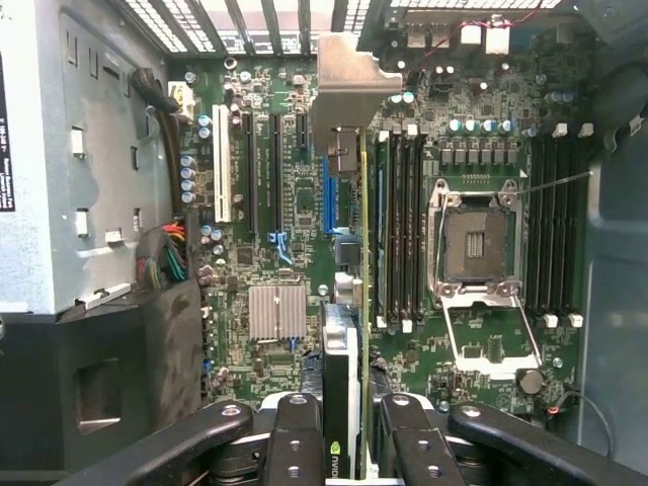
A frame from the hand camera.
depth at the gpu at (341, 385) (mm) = 122
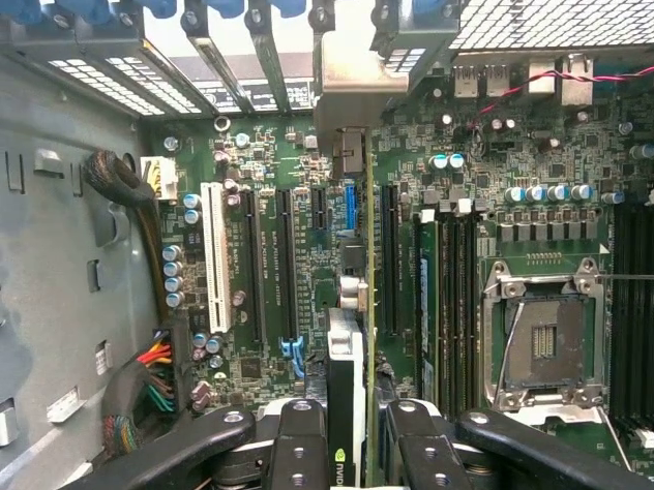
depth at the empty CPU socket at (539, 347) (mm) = 251
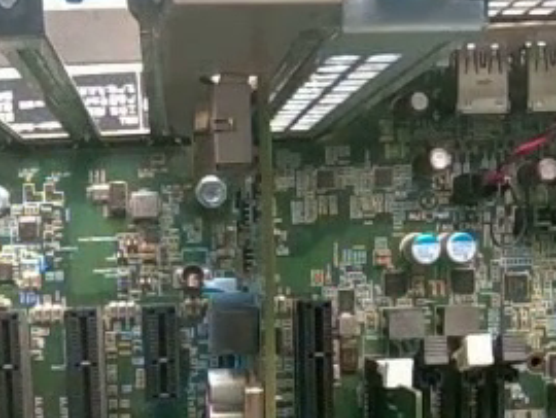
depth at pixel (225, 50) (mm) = 129
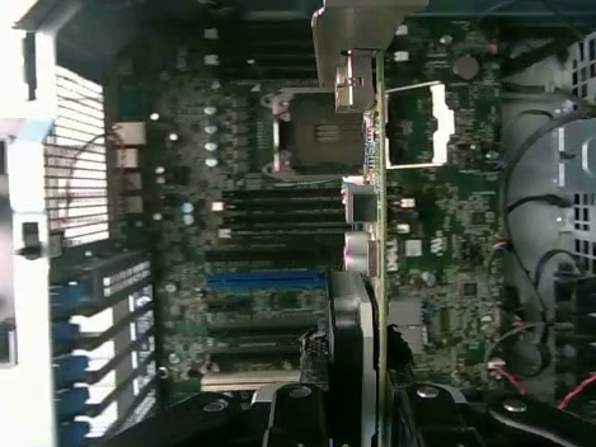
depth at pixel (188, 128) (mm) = 407
